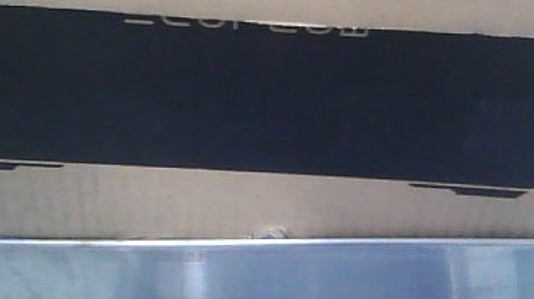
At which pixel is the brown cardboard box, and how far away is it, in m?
(51, 12), 0.242 m
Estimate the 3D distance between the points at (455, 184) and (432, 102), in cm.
4.2
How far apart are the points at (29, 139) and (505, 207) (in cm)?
18.9
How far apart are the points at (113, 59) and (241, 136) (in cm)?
5.6
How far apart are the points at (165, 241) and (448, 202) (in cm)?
11.6
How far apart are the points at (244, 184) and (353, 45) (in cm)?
7.5
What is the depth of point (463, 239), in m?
0.295
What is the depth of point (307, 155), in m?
0.276
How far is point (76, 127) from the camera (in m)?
0.268
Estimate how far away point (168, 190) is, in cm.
28.3
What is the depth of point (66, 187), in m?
0.283
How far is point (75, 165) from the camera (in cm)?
27.7
